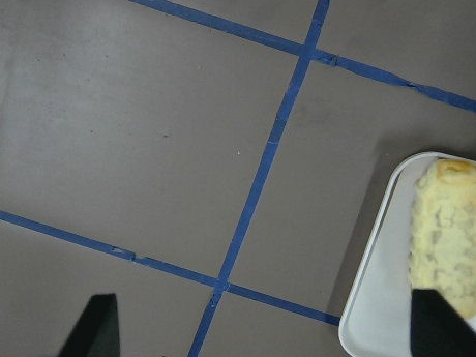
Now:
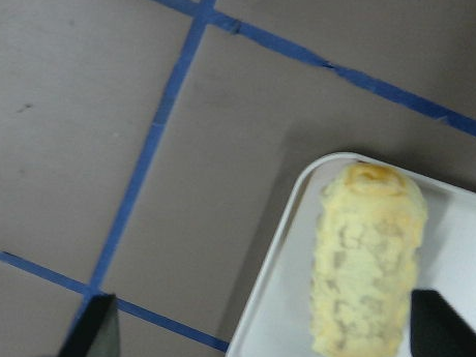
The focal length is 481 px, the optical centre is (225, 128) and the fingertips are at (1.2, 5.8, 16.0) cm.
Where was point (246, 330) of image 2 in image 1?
[352, 305]
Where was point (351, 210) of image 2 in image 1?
[443, 197]
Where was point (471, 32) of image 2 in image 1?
out of view
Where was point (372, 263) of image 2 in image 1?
[462, 237]
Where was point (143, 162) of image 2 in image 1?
[261, 174]
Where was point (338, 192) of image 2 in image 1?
[432, 184]
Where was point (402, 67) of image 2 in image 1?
[468, 82]
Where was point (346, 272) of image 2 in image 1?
[441, 246]
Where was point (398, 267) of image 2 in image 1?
out of view
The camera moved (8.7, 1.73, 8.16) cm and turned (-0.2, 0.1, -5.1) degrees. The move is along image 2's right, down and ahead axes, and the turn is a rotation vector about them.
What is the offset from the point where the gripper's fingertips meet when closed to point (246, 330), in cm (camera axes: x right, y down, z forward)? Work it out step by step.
Same point in image 1: (352, 305)
Lens distortion: small
Corrected for the turn = (352, 305) rotated by (0.2, -0.1, 5.1) degrees = (335, 314)
Disparity in x = 335 − 246 = 89 px
Pixels from centre = 335 − 225 = 110 px
Depth = (focal length × move right − pixels from centre × move ahead) ÷ disparity = (481 × 8.7 − 110 × 8.16) ÷ 89 = (4184.7 − 897.6) ÷ 89 = 3287.1 ÷ 89 = 36.9 cm
Right of the camera = (x − centre x) × depth ÷ focal length = (246 − 225) × 36.9 ÷ 481 = 1.6 cm
Down from the camera = (y − centre y) × depth ÷ focal length = (330 − 128) × 36.9 ÷ 481 = 15.5 cm
Offset = (right, down, depth) − fingertips = (1.6, 15.5, 36.9) − (1.2, 5.8, 16.0) = (0.4, 9.7, 20.9) cm
If I closed now, would that point be between the fingertips? no
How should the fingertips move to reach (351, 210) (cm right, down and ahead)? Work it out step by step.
Same point in image 1: (443, 197)
Lens distortion: small
Corrected for the turn = (443, 197) rotated by (0.2, -0.1, 5.1) degrees = (435, 214)
Disparity in x = 435 − 351 = 84 px
Pixels from centre = 435 − 225 = 210 px
Depth = (focal length × move right − pixels from centre × move ahead) ÷ disparity = (481 × 8.7 − 210 × 8.16) ÷ 84 = (4184.7 − 1713.6) ÷ 84 = 2471.1 ÷ 84 = 29.4 cm
Right of the camera = (x − centre x) × depth ÷ focal length = (351 − 225) × 29.4 ÷ 481 = 7.7 cm
Down from the camera = (y − centre y) × depth ÷ focal length = (210 − 128) × 29.4 ÷ 481 = 5.0 cm
Offset = (right, down, depth) − fingertips = (7.7, 5.0, 29.4) − (1.2, 5.8, 16.0) = (6.5, -0.8, 13.4) cm
If I closed now, would that point be between the fingertips? no
